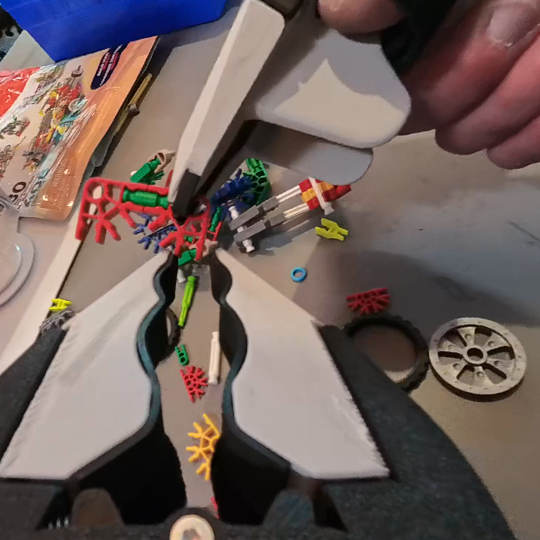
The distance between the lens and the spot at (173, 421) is 223 millimeters.
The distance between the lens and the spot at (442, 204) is 256 millimeters.
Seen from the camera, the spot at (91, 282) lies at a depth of 296 millimeters.
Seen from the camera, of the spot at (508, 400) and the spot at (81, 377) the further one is the spot at (508, 400).
